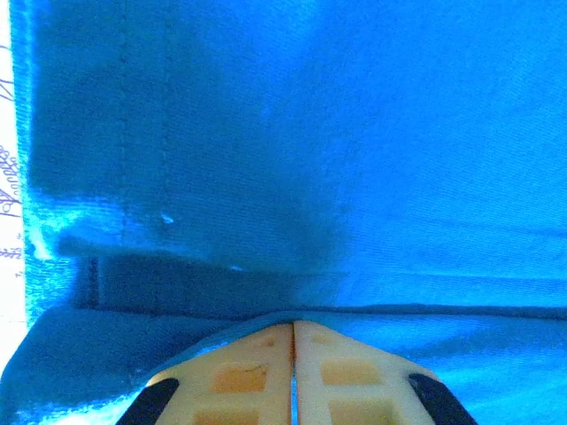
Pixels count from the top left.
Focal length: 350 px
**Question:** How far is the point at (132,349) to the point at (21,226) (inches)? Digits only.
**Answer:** 1.4

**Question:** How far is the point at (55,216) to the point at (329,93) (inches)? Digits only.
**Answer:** 2.4

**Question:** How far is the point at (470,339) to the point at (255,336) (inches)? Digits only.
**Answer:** 2.9

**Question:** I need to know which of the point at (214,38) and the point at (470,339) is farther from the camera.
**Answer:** point at (470,339)

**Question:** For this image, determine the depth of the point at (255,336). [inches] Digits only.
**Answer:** 3.2

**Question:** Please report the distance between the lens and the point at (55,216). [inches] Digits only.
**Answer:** 2.7

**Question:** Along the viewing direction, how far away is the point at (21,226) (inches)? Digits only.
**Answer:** 2.8

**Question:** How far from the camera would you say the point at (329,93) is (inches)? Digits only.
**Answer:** 2.9

